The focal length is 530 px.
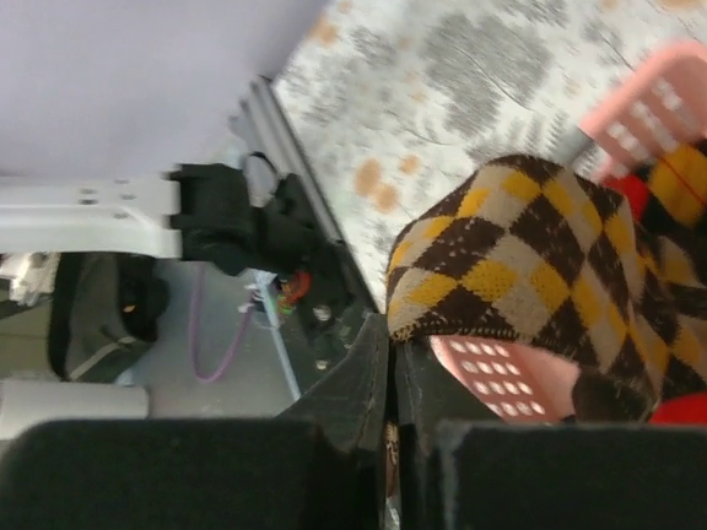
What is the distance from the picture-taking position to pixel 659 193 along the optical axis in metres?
0.272

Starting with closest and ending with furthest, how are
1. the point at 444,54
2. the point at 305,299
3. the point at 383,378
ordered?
the point at 383,378
the point at 444,54
the point at 305,299

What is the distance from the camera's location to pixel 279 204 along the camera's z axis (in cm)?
61.8

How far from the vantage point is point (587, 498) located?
0.096 feet

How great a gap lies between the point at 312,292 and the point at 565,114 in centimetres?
29.3

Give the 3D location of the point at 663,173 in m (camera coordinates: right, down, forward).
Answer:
(0.167, -0.049, 0.271)

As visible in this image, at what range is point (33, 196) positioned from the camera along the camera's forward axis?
441 millimetres

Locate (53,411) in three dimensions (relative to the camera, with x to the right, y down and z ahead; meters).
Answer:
(-0.373, 0.183, 0.692)

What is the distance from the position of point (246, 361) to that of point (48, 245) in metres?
0.244

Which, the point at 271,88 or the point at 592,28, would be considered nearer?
the point at 592,28

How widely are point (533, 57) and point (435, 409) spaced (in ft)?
1.322

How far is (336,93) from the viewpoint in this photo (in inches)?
23.66

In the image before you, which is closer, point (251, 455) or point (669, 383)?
point (251, 455)

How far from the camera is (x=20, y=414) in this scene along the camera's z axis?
0.669 metres

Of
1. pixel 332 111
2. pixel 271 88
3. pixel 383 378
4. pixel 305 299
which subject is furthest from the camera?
pixel 271 88

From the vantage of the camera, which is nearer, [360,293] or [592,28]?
[592,28]

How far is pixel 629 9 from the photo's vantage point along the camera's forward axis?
0.357 metres

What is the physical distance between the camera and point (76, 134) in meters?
0.733

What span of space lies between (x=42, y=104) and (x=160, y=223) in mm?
368

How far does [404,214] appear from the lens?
482 millimetres

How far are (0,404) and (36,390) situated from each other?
41 mm

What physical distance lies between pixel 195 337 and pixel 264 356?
167mm

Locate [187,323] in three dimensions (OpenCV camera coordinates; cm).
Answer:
(-22.5, 7.9, 74.4)
